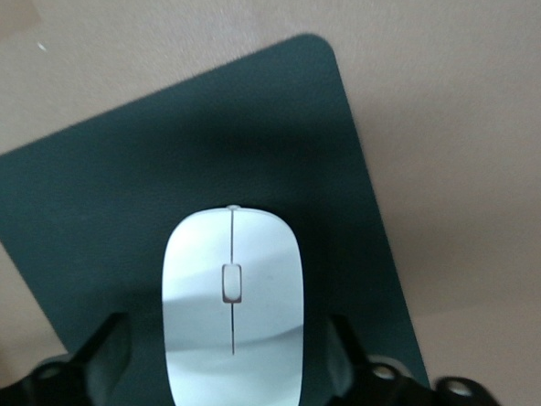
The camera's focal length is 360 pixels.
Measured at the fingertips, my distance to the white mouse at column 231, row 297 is 0.027 meters.
